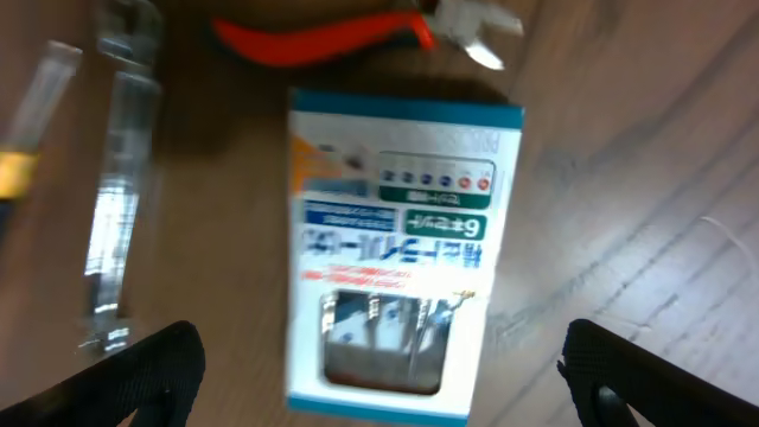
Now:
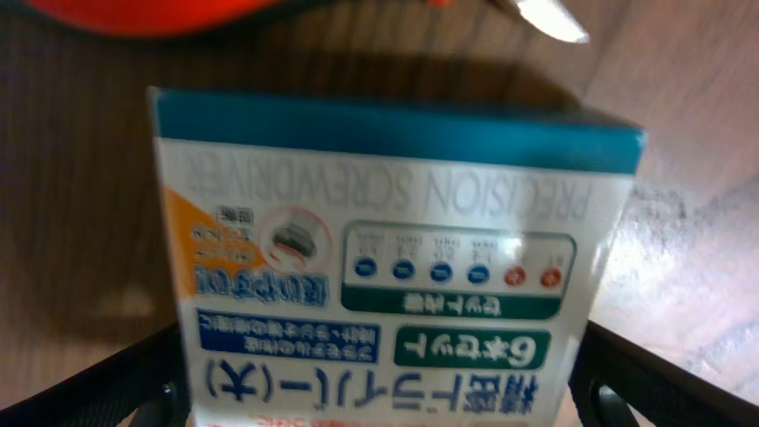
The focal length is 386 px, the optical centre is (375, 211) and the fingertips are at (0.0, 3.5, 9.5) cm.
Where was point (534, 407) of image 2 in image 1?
[480, 264]
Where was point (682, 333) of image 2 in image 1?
[585, 244]
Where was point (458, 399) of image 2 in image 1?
[438, 256]
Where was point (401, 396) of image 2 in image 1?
[407, 253]
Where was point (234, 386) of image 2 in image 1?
[317, 244]
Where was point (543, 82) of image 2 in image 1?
[488, 89]
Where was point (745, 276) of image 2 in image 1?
[617, 205]
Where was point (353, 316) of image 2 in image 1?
[382, 203]
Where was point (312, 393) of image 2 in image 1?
[359, 249]
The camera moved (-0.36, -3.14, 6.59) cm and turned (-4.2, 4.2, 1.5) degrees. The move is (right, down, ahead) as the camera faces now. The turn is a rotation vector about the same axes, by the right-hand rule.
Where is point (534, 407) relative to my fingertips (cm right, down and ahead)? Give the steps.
Same point in image 1: (480, 264)
Lens distortion: small
Without the rotation = (480, 264) rotated by (4.2, -4.2, -1.5) degrees = (450, 232)
Shift in y = 232 - 407 = -175 px
Pixels from centre = 232 - 211 = 21 px
Depth = (focal length * move down - pixels from centre * move ahead) / shift = (386 * (-3.14) - 21 * 6.59) / (-175) = (-1212.04 - 138.39) / (-175) = -1350.43 / (-175) = 7.7 cm
Right of the camera = (x - centre x) * depth / focal length = (534 - 375) * 7.7 / 386 = 3.2 cm
Down from the camera = (y - centre y) * depth / focal length = (407 - 211) * 7.7 / 386 = 3.9 cm
From the fingertips = (right, down, depth) - fingertips = (3.2, 3.9, 7.7) - (0.0, 3.5, 9.5) = (3.2, 0.4, -1.8) cm
Would closing now pinch that exact spot? maybe
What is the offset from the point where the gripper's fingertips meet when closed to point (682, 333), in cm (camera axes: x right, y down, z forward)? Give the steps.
Same point in image 1: (585, 244)
Lens distortion: small
Without the rotation = (585, 244) rotated by (4.2, -4.2, -1.5) degrees = (550, 210)
Shift in x = 550 - 682 = -132 px
Pixels from centre = 550 - 375 = 175 px
Depth = (focal length * move right - pixels from centre * move ahead) / shift = (386 * (-0.36) - 175 * 6.59) / (-132) = (-138.96 - 1153.25) / (-132) = -1292.21 / (-132) = 9.8 cm
Right of the camera = (x - centre x) * depth / focal length = (682 - 375) * 9.8 / 386 = 7.8 cm
Down from the camera = (y - centre y) * depth / focal length = (333 - 211) * 9.8 / 386 = 3.1 cm
From the fingertips = (right, down, depth) - fingertips = (7.8, 3.1, 9.8) - (0.0, 3.5, 9.5) = (7.8, -0.4, 0.3) cm
Would closing now pinch that exact spot? no
